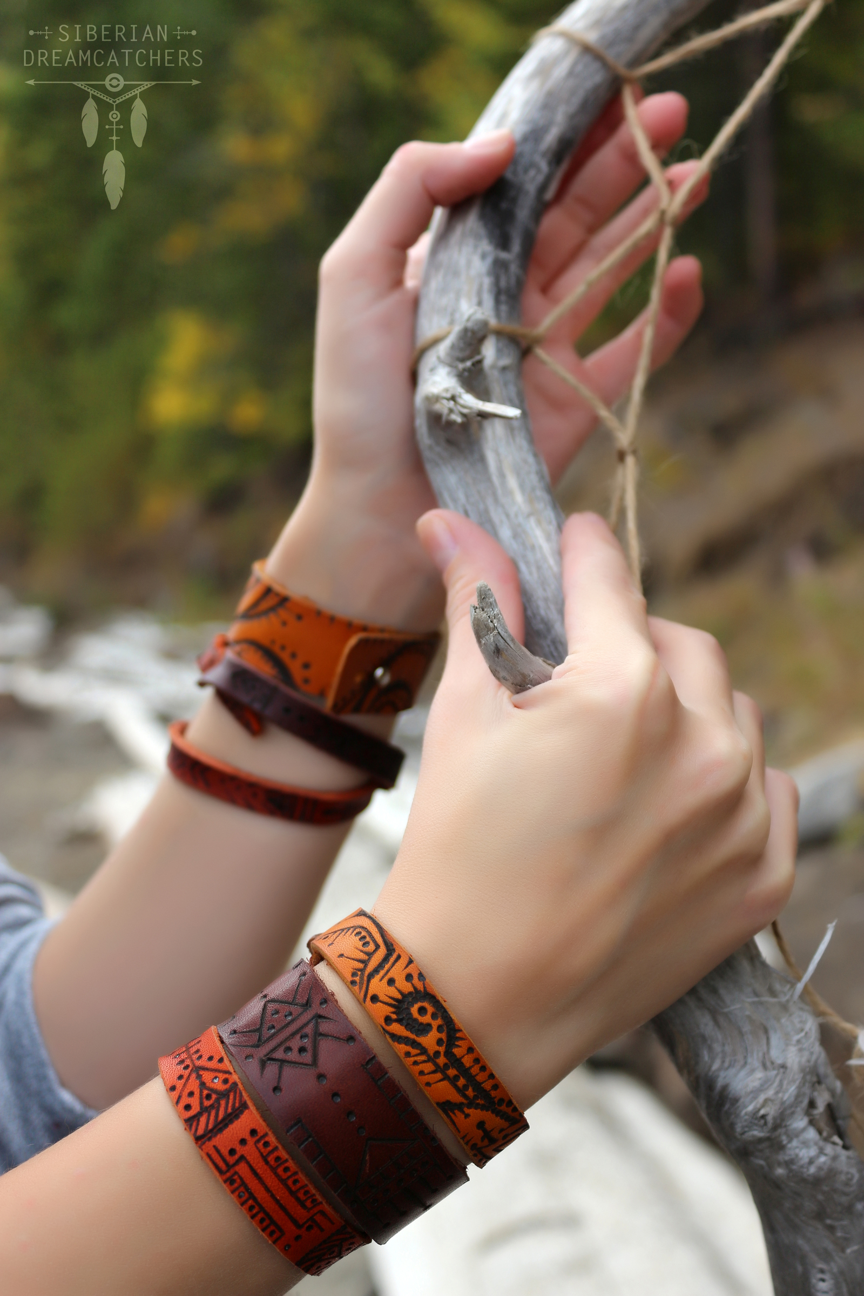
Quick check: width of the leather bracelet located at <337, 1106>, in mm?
Around 28 mm.
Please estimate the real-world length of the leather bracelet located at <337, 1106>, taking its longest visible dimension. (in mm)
Around 60 mm.
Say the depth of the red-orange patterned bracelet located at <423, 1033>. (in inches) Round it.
Around 9 in.
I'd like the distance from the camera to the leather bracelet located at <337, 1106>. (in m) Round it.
Around 0.23 m.
